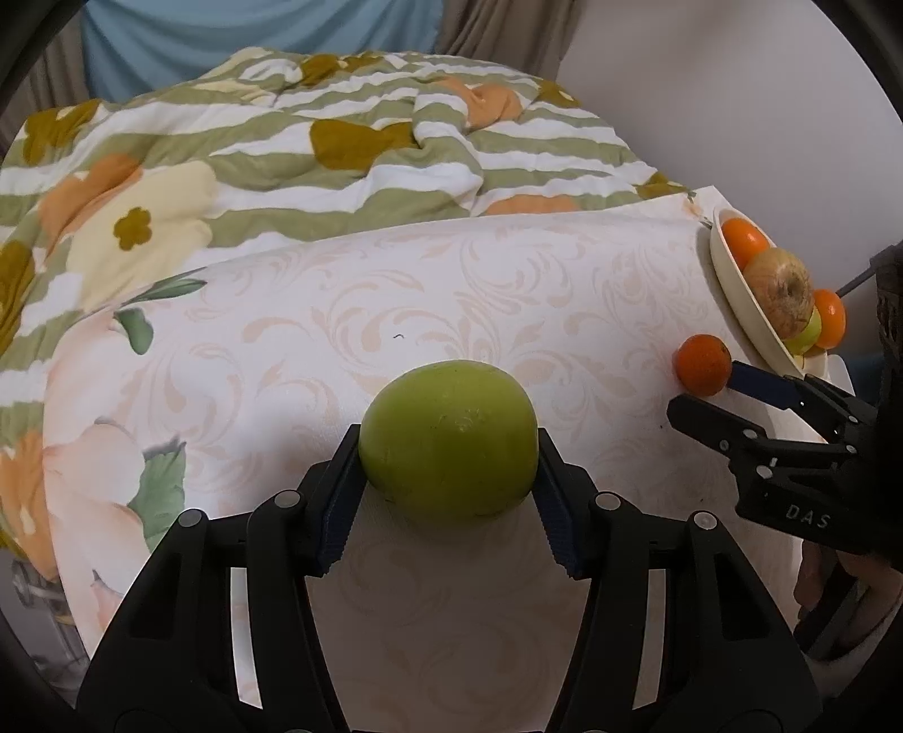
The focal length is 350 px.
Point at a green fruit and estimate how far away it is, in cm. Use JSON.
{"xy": [450, 438], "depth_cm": 8.2}
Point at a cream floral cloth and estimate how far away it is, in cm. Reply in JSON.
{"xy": [202, 390], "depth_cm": 11.8}
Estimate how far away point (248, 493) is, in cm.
10.6
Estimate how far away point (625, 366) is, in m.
0.166
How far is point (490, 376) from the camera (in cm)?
9.5
